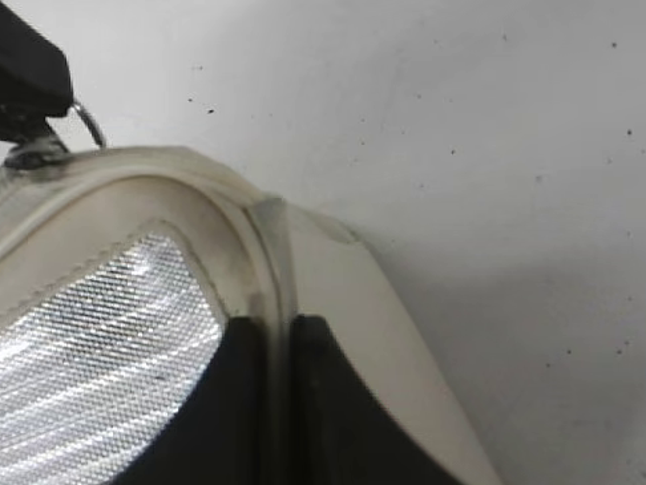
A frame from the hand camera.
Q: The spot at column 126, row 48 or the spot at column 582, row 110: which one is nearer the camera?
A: The spot at column 582, row 110.
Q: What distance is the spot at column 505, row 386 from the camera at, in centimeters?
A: Roughly 22.0 centimeters.
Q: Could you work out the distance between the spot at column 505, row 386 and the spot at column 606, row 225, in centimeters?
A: Roughly 6.1 centimeters.
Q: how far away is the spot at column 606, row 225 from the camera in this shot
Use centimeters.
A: Roughly 21.1 centimeters.
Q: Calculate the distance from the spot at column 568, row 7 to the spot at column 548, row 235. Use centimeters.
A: Roughly 7.4 centimeters.
